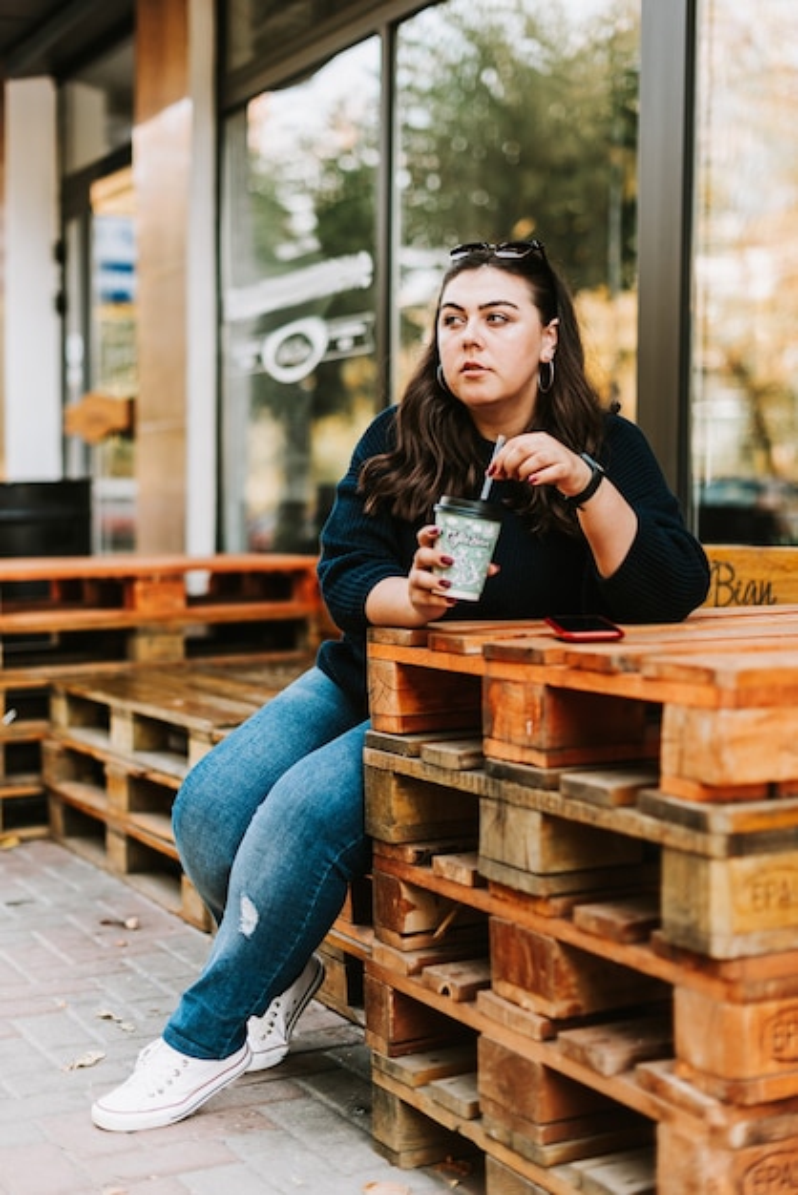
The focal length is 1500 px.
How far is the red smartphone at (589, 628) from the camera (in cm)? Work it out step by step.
Opposite edges: (550, 629), (622, 629)
Actual size parallel to the image plane ≈ 12.7 cm
Size in the image = 622 - 550 = 72 px
Depth = focal length · actual size / size in the image = 1500 · 12.7 / 72 = 264.6 cm
